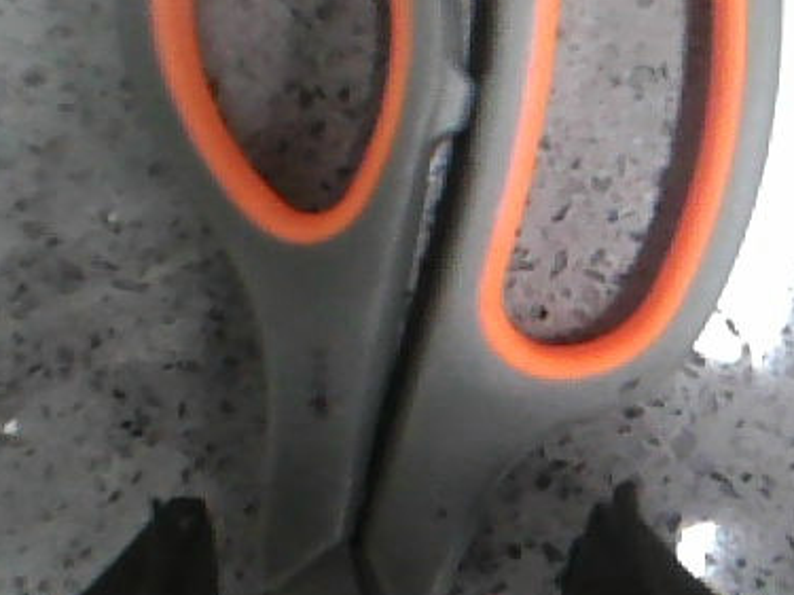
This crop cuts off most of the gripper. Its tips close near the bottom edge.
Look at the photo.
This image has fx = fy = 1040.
1. I need to point straight at the scissors @ (403,401). How much left/right, how much up/down (m)?
right: 0.00 meters / up: 0.01 meters
2. What is the remaining forward travel for the fingers to reach the scissors @ (403,401) (m)?
0.02 meters
